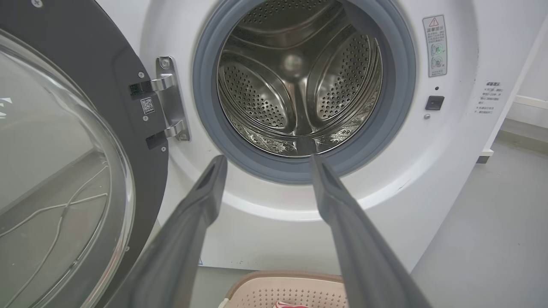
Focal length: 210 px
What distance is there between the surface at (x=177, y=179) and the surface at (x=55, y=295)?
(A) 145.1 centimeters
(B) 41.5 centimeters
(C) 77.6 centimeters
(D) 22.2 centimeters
(D) 22.2 centimeters
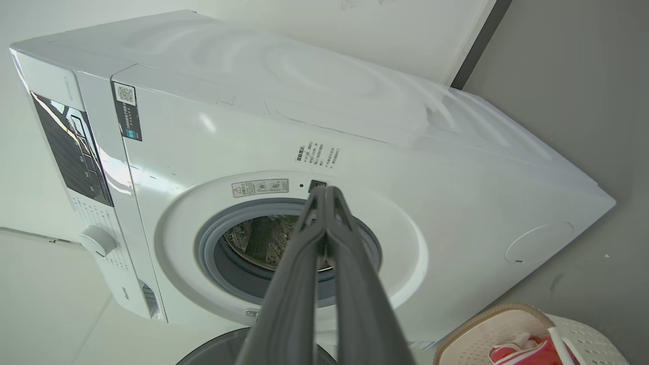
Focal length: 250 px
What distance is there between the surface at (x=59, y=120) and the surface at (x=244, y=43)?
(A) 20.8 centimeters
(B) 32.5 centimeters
(B) 32.5 centimeters
